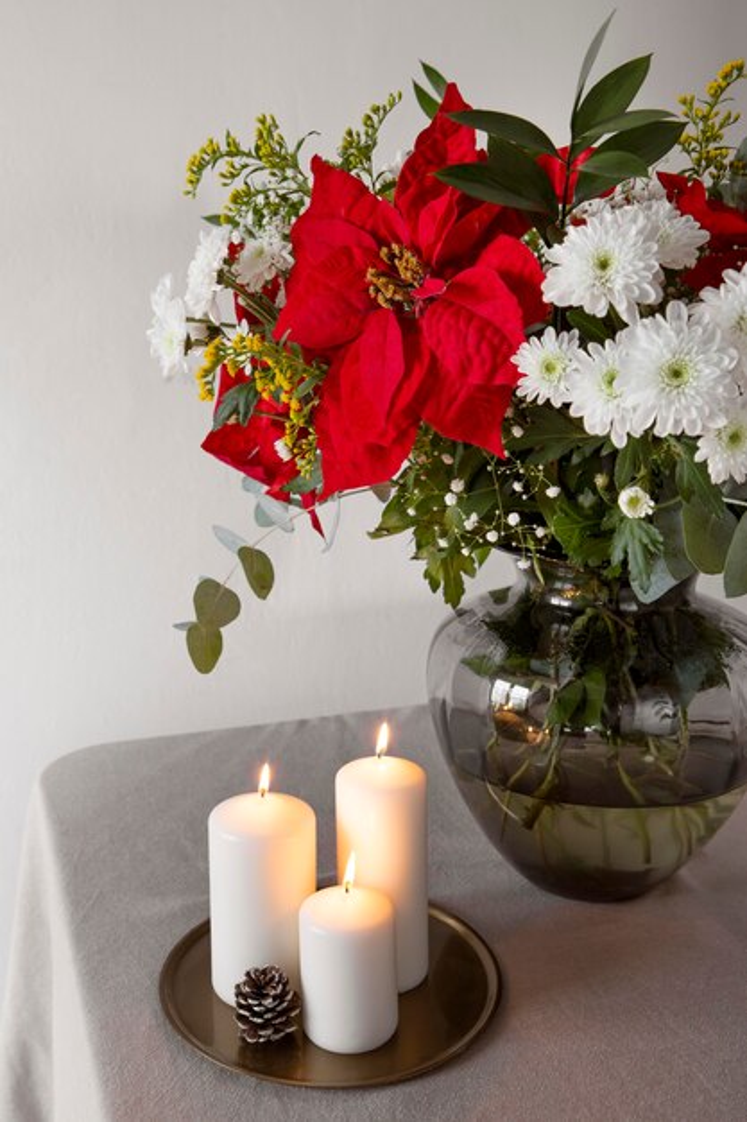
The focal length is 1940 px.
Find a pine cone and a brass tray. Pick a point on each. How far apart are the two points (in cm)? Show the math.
Pine cone: at (266, 1006), depth: about 125.1 cm
Brass tray: at (307, 1063), depth: about 123.4 cm
Offset across the image: about 4.3 cm
Depth offset = 125.1 - 123.4 = 1.7 cm
Total distance = sqrt(offset across the image^2 + depth offset^2) = sqrt(4.3^2 + 1.7^2) = 4.6 cm
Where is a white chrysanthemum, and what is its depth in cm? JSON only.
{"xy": [676, 375], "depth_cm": 110.1}
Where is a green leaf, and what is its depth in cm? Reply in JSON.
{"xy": [504, 180], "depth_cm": 116.2}
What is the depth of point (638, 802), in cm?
131.3
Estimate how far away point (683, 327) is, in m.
1.103
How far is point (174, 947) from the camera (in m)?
1.365
